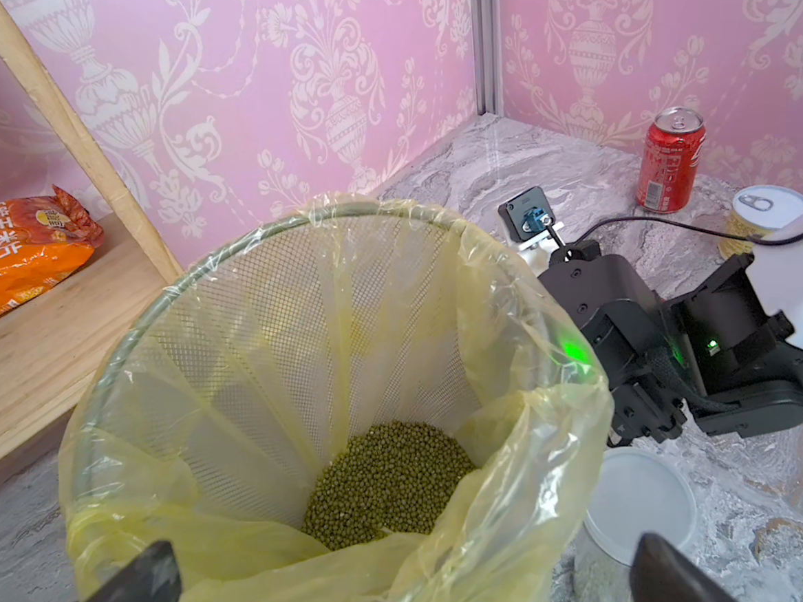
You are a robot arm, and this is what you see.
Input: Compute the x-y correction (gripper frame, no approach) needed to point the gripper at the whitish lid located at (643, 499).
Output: 12.5 centimeters right; 11.2 centimeters down
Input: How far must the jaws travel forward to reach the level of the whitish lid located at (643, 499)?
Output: 11.0 centimeters
